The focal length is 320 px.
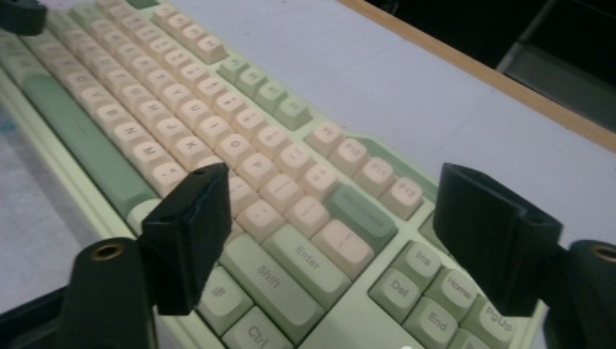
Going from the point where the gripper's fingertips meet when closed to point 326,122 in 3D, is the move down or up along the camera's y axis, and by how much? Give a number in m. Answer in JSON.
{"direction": "up", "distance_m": 0.038}

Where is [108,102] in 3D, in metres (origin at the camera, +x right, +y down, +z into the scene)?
(-0.116, -0.042, 0.183)

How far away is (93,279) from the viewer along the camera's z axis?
0.186 ft

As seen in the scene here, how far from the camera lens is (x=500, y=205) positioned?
7.5 centimetres

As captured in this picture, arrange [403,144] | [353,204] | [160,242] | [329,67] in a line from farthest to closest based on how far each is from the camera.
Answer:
[329,67], [403,144], [353,204], [160,242]

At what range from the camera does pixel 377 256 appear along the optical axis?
153 mm

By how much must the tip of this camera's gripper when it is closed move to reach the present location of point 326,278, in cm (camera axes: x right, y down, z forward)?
(-0.1, 3.9, 2.5)

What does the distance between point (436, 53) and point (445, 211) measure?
0.39 meters

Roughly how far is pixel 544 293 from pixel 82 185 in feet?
0.61

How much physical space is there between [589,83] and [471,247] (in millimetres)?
1631

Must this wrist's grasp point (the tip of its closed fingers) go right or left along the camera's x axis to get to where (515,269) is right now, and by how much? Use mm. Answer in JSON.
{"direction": "right", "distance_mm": 38}

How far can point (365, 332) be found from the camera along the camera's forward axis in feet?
0.43

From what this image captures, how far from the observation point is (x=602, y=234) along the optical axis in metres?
0.23

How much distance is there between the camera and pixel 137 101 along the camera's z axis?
18.8 cm

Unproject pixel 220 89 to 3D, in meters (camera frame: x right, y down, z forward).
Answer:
(-0.055, -0.054, 0.200)

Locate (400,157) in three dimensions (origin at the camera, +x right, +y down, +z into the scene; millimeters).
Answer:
(58, -10, 196)

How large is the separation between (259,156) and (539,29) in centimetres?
157.9

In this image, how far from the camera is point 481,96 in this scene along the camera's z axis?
331mm

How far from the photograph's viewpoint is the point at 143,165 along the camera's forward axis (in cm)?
16.0

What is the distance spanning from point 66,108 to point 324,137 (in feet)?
0.48

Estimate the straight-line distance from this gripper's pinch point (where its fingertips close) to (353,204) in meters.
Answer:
0.05

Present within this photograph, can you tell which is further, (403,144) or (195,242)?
(403,144)

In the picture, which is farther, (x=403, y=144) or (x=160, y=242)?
(x=403, y=144)

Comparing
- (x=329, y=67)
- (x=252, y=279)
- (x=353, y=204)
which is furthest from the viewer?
(x=329, y=67)

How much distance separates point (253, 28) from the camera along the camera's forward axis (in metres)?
0.34

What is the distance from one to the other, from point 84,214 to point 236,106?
0.10m

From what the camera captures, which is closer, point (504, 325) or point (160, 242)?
point (160, 242)
